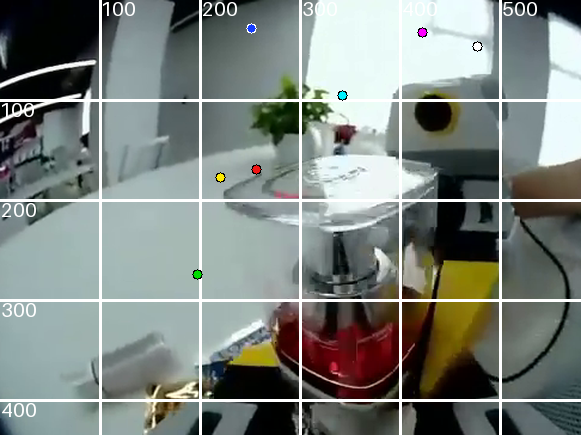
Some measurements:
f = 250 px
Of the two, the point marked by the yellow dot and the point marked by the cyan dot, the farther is the point marked by the cyan dot.
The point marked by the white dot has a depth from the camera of 5 feet.
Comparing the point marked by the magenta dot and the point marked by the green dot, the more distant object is the point marked by the magenta dot.
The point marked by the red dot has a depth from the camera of 3 feet.
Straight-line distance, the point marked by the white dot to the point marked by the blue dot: 8 feet.
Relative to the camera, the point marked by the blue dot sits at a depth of 7 feet.
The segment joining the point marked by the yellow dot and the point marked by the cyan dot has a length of 6 feet.
